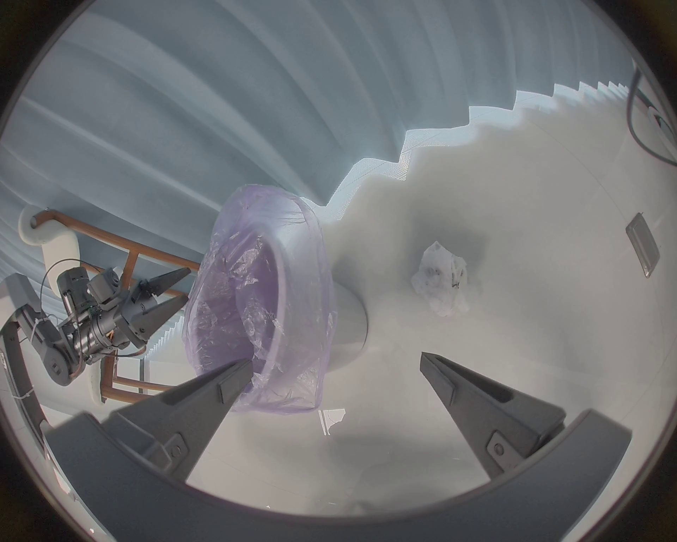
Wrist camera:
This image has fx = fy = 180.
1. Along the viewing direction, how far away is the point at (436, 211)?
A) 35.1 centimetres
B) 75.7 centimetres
A) 35.1 centimetres
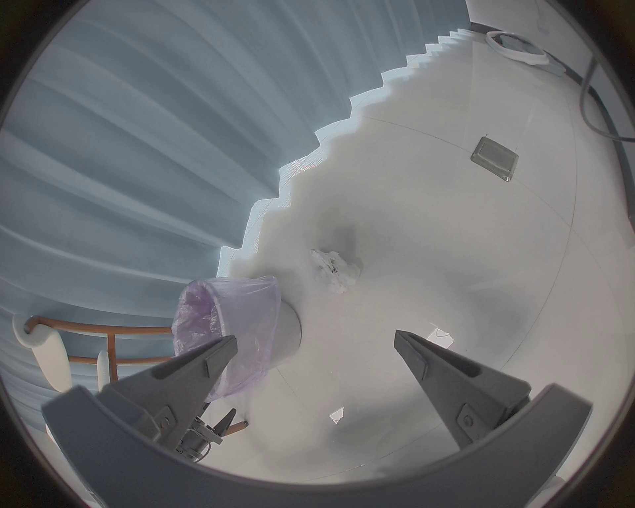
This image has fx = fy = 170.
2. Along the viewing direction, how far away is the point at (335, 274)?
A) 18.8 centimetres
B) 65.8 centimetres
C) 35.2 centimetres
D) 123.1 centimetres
C) 35.2 centimetres
